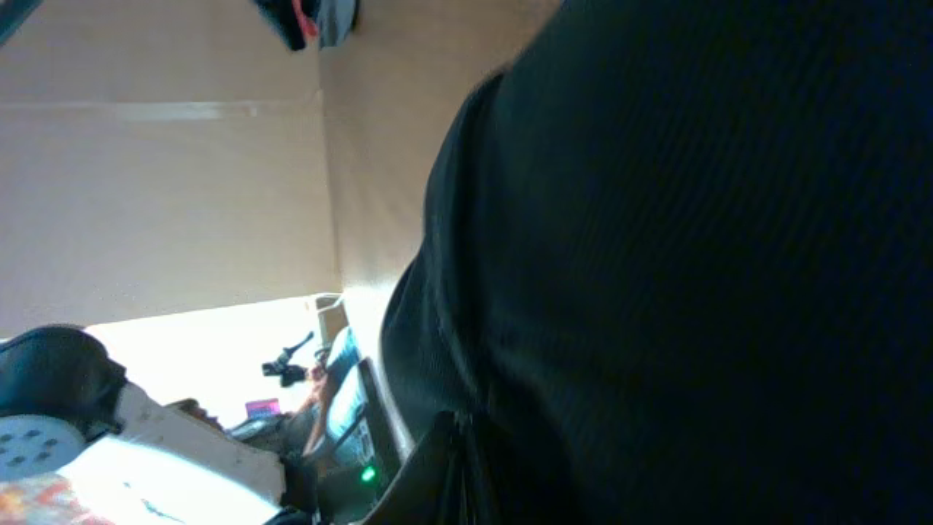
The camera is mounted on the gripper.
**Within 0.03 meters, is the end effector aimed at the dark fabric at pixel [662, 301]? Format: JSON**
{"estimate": false}

